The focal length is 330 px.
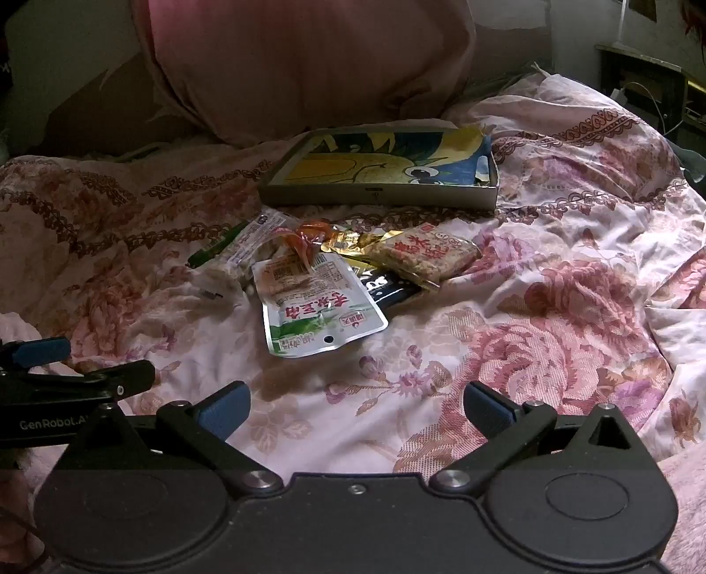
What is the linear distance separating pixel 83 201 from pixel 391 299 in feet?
2.33

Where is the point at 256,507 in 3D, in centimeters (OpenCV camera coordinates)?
(-1.7, 3.5, 4.8)

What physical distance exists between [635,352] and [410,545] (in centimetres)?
33.3

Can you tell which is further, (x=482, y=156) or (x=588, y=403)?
(x=482, y=156)

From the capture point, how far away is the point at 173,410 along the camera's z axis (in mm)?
80

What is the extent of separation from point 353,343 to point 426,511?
24.9cm

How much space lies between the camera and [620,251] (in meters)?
0.34

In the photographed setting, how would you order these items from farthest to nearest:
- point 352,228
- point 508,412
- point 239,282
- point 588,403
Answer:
point 352,228, point 239,282, point 588,403, point 508,412

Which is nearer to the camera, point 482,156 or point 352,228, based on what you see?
point 352,228

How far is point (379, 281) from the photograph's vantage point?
0.33 metres

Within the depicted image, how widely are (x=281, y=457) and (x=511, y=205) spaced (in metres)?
0.44

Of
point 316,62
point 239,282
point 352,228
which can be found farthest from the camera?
point 316,62

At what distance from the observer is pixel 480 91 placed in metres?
0.73

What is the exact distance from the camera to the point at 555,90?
0.51 m

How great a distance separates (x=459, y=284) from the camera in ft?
1.04

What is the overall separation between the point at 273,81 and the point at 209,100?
0.569 feet

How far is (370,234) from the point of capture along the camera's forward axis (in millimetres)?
390

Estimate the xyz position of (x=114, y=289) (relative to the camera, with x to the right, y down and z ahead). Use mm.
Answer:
(-338, -21, 371)

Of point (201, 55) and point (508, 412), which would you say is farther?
point (201, 55)

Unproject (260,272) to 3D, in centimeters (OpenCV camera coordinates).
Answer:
(-10.3, -3.5, 34.5)

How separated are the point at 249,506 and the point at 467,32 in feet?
2.70

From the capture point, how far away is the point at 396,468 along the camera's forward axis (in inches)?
8.47

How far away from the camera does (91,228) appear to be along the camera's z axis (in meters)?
0.53
